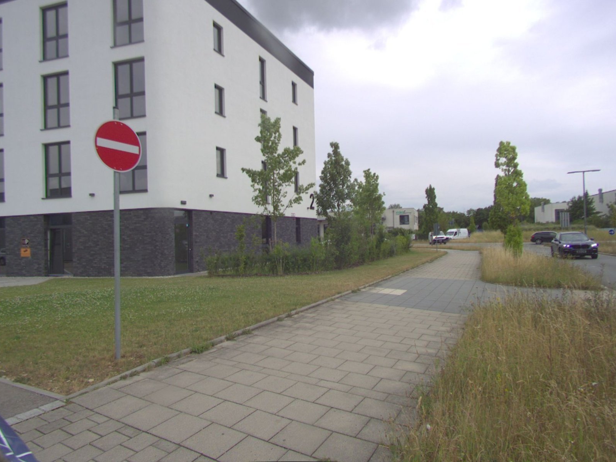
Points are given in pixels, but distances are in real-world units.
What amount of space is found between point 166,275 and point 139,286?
12.7 ft

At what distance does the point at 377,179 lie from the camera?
92.9 ft

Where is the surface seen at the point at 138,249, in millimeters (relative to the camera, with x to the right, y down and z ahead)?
(-7289, 761, 16341)

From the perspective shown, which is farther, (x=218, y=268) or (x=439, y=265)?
(x=439, y=265)

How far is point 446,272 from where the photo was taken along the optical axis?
15.9m

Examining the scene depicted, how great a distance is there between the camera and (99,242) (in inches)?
666

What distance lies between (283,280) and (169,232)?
6605mm

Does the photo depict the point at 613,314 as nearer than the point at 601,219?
Yes

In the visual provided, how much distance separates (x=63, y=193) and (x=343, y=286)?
14997 mm

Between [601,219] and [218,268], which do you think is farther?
[601,219]

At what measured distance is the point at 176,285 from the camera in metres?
12.3

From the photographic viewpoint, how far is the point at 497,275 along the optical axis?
12.3 meters

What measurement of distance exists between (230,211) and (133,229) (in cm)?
539

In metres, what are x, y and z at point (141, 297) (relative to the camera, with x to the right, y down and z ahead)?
(-4.19, 1.61, 9.54)

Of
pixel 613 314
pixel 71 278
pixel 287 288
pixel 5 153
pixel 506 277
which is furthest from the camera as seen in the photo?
pixel 5 153

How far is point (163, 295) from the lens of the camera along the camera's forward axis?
9.57m

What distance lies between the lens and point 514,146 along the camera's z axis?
18.9 m

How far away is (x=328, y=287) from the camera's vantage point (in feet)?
34.0

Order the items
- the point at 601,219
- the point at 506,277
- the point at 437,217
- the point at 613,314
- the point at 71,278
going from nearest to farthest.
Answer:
the point at 613,314, the point at 506,277, the point at 71,278, the point at 437,217, the point at 601,219

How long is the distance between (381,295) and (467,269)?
940cm

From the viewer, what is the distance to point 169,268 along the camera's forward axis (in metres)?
16.4

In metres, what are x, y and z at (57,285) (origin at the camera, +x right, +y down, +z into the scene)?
(-9.43, 2.00, 14.19)

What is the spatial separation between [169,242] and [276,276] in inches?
221
